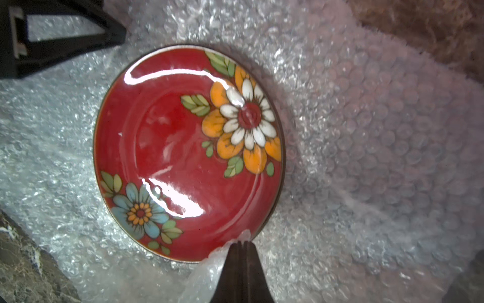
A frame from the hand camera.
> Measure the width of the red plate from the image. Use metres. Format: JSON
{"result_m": 0.161}
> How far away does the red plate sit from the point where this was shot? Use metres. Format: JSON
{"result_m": 0.147}
